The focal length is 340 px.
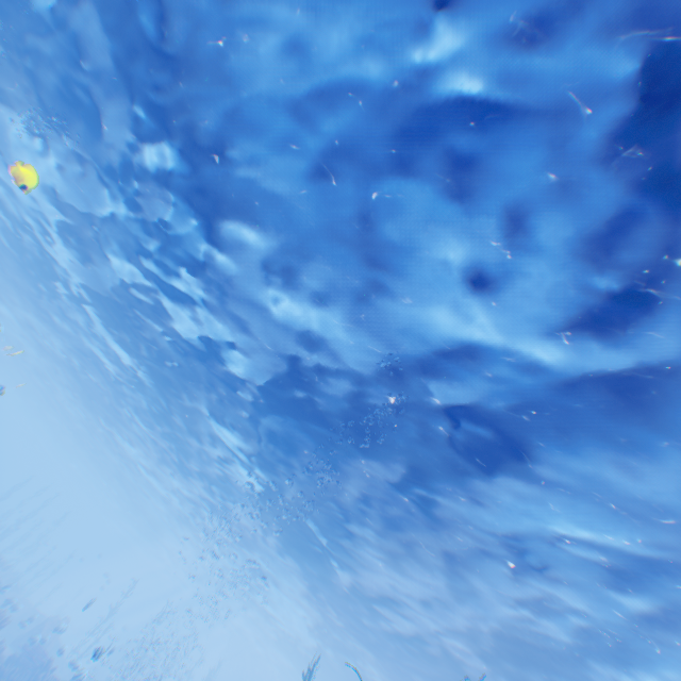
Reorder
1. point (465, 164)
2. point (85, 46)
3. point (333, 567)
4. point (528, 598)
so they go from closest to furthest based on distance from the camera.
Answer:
point (465, 164) < point (85, 46) < point (528, 598) < point (333, 567)

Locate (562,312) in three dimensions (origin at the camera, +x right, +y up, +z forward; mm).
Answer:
(4194, 533, 6438)

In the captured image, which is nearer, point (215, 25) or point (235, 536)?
point (215, 25)

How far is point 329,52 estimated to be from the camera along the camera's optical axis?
254 inches

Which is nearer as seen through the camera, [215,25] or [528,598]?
[215,25]

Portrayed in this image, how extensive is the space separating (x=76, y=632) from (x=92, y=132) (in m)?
61.2

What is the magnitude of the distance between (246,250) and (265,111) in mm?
3733

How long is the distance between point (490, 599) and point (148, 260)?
711 inches

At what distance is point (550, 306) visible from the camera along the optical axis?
6500 millimetres

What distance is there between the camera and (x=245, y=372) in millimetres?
13734

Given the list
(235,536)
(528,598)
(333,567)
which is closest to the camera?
(528,598)

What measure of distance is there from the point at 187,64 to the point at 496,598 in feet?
60.9

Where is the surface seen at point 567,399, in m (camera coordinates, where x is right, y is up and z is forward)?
(4.79, -1.25, 7.18)

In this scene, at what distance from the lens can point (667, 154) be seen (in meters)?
4.76

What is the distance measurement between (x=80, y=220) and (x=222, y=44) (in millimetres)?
11752

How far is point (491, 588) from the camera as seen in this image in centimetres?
1183

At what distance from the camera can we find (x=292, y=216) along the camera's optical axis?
875 cm

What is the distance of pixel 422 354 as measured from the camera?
28.3ft

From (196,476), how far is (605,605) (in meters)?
23.0

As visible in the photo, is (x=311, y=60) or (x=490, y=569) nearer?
(x=311, y=60)

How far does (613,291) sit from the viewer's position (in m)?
5.85

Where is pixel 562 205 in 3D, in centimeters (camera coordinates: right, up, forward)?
(369, 224, 566)

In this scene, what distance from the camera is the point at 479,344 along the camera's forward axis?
766 cm
